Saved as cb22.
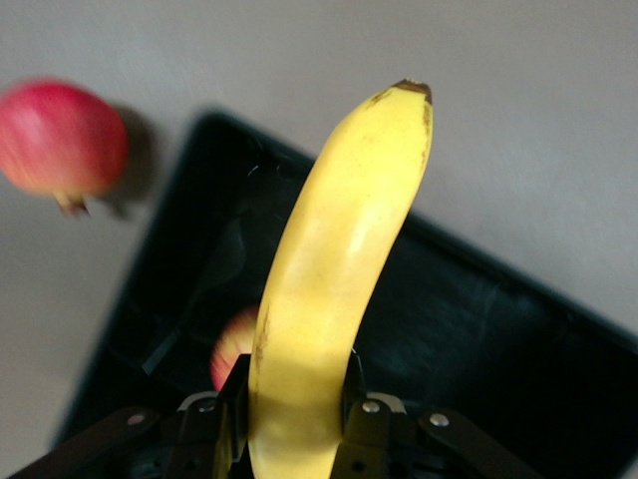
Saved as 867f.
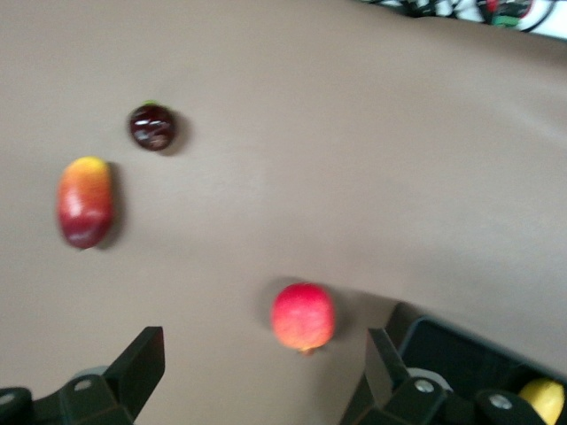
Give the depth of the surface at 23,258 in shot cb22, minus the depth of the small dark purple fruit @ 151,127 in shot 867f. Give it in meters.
-0.104

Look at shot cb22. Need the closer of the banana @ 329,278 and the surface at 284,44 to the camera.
banana @ 329,278

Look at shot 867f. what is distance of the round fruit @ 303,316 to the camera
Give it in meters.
0.383

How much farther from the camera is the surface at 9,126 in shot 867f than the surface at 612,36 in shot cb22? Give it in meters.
0.220

